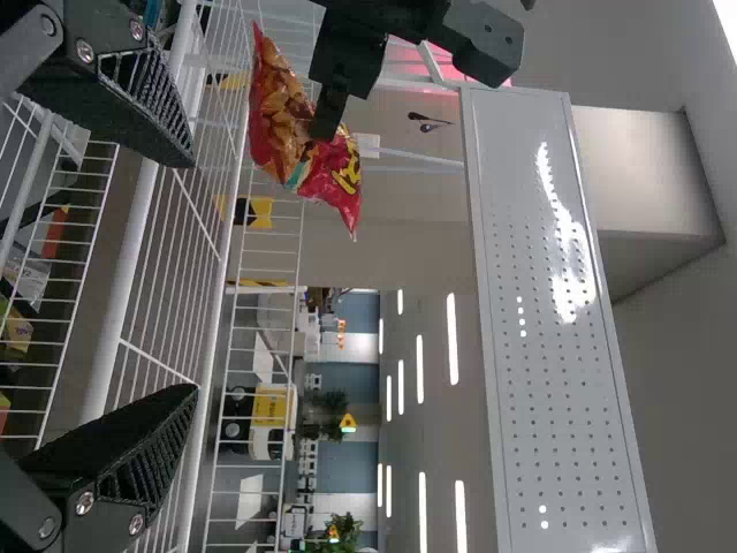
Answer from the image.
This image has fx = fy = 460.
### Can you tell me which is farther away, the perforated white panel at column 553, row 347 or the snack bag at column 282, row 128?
The perforated white panel

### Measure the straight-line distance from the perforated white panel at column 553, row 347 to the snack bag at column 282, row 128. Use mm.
435 millimetres

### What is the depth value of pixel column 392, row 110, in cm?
200.9 centimetres

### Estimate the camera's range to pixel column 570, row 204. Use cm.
69.0 centimetres

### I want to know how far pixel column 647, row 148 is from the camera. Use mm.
2056 millimetres

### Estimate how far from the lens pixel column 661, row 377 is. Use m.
2.266 metres

